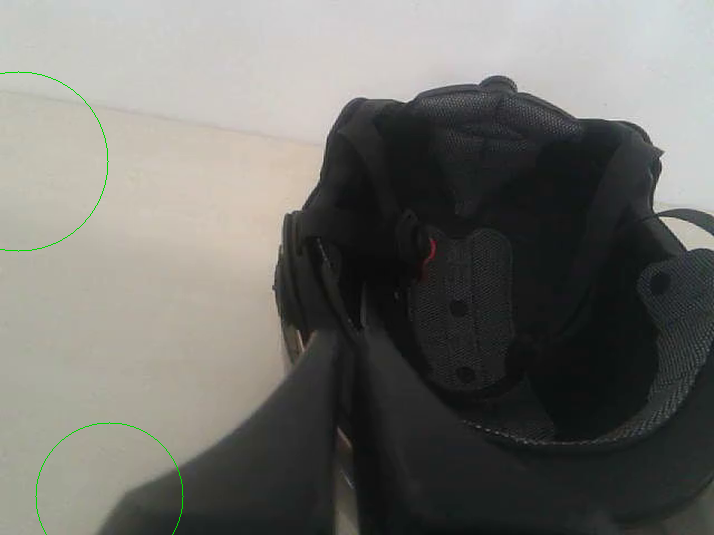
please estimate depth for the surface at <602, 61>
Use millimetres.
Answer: 606 millimeters
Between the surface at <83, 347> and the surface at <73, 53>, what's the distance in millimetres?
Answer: 432 millimeters
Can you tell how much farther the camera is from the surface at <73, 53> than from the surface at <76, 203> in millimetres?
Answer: 147 millimeters
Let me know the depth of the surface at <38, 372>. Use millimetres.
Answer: 336 millimeters
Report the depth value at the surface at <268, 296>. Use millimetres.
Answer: 429 millimeters
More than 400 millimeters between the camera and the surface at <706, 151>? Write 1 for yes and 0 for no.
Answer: 1
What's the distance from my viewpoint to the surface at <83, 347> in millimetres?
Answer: 359 millimeters
